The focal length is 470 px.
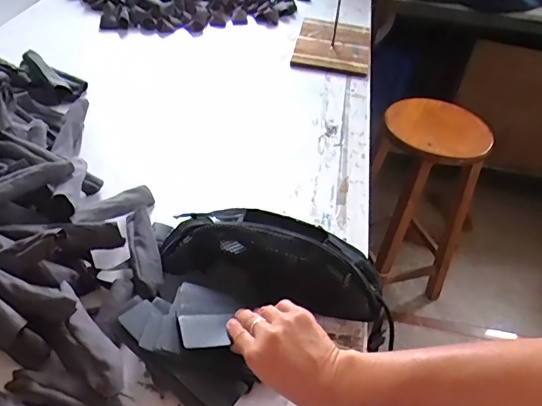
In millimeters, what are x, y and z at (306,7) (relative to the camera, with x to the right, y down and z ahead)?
(104, -574, 1391)

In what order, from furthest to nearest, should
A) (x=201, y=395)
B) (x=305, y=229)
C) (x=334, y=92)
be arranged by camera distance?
(x=334, y=92) → (x=305, y=229) → (x=201, y=395)

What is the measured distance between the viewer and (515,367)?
0.388 m

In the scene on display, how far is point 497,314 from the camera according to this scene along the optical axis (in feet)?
5.092

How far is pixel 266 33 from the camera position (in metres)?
1.236

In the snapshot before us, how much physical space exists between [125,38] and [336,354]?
99.5 cm

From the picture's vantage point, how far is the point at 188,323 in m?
0.508

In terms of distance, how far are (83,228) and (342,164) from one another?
0.455 m

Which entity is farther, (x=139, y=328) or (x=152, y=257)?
(x=152, y=257)

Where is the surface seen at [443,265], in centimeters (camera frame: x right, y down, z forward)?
(55.3, 19.9, 151.2)

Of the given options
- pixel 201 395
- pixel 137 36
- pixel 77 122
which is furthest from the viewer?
pixel 137 36

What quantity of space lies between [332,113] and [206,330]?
62.1cm

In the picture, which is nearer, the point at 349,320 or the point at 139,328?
the point at 139,328

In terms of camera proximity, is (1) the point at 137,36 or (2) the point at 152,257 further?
(1) the point at 137,36

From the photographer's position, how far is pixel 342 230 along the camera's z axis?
2.331ft

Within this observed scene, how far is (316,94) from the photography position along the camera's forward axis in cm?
102.4

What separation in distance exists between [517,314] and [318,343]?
1384mm

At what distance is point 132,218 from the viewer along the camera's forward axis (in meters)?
0.629

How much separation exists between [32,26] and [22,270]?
3.191 ft

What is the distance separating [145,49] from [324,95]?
1.647 feet

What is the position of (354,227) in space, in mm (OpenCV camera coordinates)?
(127, 37, 716)

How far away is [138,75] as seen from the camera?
4.145 ft

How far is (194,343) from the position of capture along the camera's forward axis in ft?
1.602
